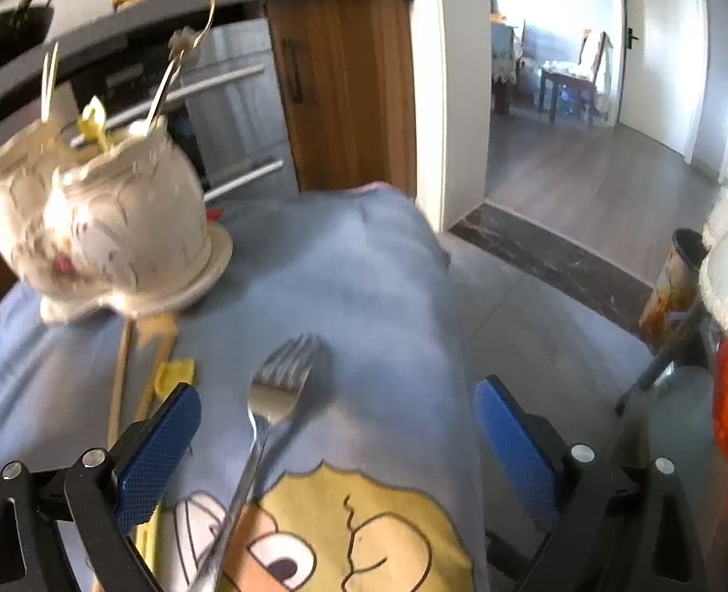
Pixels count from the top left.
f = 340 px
What is the distance between the camera and the spot at pixel <71, 195> in centimeters? Reply in plain English.
About 12.6 cm from the camera.
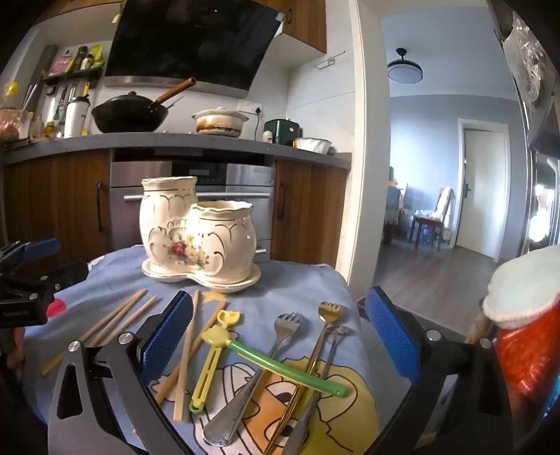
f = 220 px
What is the distance between the camera and the spot at pixel <434, 312> in centimeters? Reply in plain English.
About 104.6 cm from the camera.
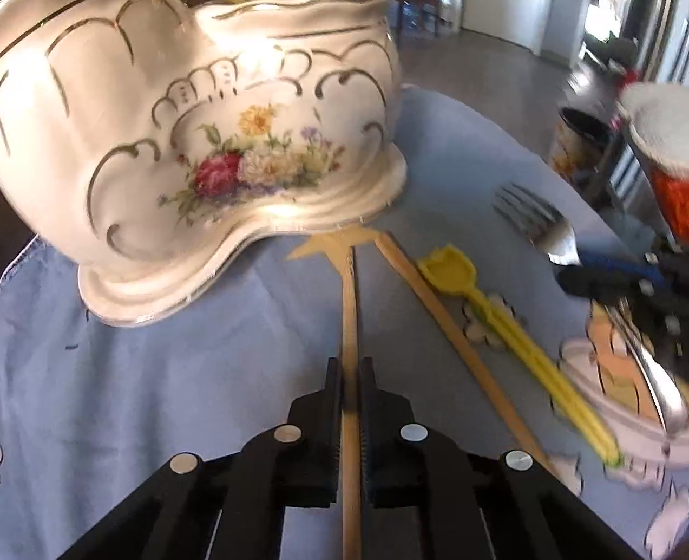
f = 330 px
What is the distance between the camera and the spot at pixel <287, 18> in centimeters? Reply in plain English.
About 7.7 cm from the camera.
